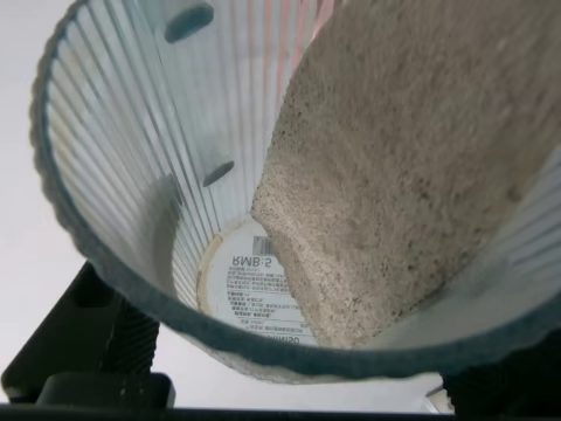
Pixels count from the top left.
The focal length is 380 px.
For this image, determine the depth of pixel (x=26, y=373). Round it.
0.07m
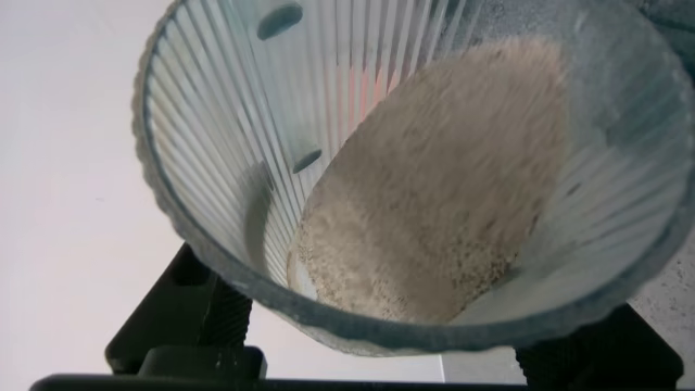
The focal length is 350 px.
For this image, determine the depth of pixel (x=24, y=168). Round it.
0.39m
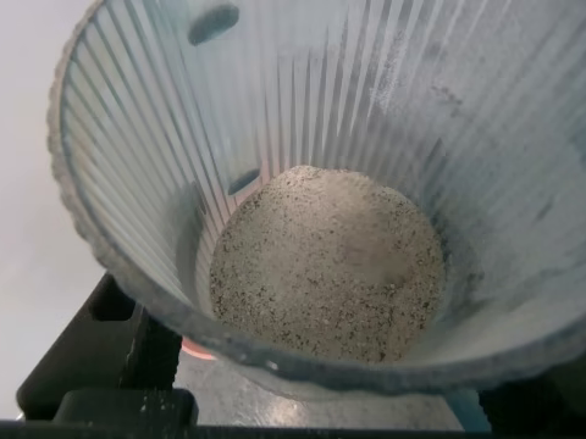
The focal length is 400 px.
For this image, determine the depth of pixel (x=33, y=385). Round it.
0.07m
